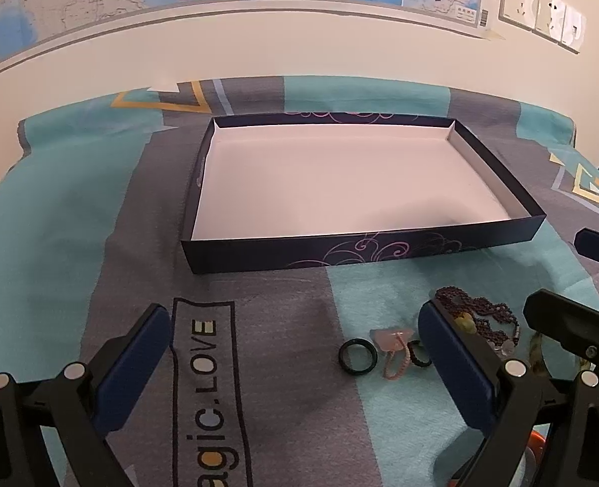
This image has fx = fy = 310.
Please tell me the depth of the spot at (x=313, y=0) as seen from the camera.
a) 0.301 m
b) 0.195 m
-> a
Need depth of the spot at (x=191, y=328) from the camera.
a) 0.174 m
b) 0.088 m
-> a
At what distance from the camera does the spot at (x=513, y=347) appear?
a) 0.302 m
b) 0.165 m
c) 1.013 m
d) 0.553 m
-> b
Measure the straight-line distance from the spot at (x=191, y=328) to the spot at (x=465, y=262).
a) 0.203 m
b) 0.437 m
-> a
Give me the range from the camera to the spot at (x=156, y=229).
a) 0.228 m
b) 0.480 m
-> a
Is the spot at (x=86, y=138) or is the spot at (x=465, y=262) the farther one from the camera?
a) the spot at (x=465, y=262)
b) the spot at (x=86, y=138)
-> b
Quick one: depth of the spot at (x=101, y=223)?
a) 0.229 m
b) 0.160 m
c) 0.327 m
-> a
